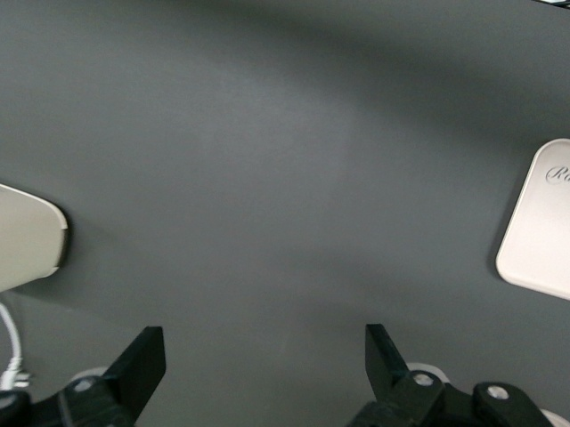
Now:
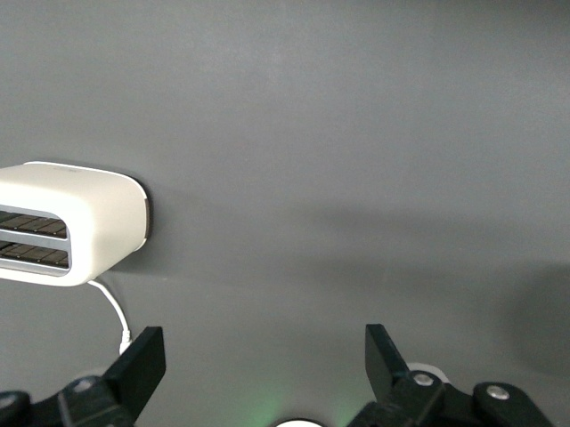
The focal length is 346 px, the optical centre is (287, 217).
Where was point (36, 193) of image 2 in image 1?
out of view
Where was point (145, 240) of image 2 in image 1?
[56, 269]
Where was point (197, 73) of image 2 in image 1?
[136, 124]
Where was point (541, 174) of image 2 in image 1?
[437, 276]
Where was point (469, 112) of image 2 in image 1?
[376, 207]
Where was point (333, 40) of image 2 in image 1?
[262, 120]
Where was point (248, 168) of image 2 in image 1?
[167, 219]
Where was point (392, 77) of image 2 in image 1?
[310, 163]
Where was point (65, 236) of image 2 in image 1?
out of view
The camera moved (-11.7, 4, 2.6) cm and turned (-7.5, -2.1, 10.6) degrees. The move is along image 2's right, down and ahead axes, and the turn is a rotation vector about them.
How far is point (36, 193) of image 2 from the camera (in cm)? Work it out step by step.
Match in image 1: out of view, so can't triangulate
Depth ≈ 42.0 cm
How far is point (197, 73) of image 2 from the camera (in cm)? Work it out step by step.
Match in image 1: (136, 124)
Lens distortion: small
Without the rotation = (136, 124) rotated by (7.5, 2.1, -10.6) degrees = (126, 105)
Shift in x = 126 − 197 = -71 px
Pixels from centre = 126 − 287 = -161 px
Depth = (focal length × move right − pixels from centre × move ahead) ÷ shift = (346 × (-11.7) − (-161) × 2.6) ÷ (-71) = (-4048.2 − (-418.6)) ÷ (-71) = -3629.6 ÷ (-71) = 51.1 cm
